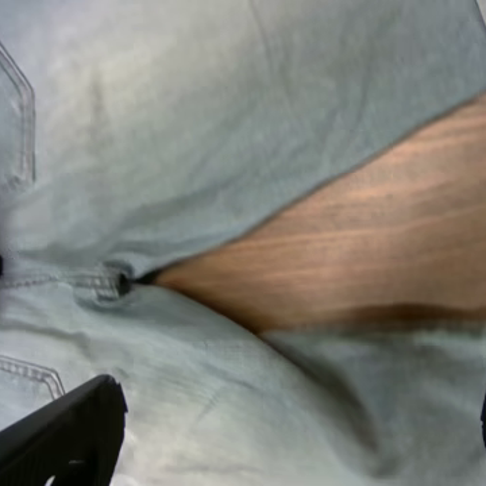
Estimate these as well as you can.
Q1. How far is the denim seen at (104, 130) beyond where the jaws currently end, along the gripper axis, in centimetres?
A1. 22.6 cm

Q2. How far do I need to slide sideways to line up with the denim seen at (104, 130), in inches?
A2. left 5.3 in

